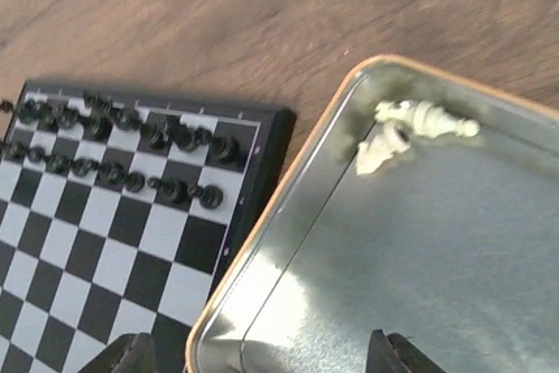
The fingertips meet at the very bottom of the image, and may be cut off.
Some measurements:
In this image, the tray near (495,247) sits on the gripper's right.
To be in line with the board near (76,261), the fingertips should slide 0.13 m to the left.
The forward distance from the fingertips along the gripper's axis to the tray near (495,247) is 0.13 m.
The fingertips would draw level with the board after a forward move of 0.23 m.
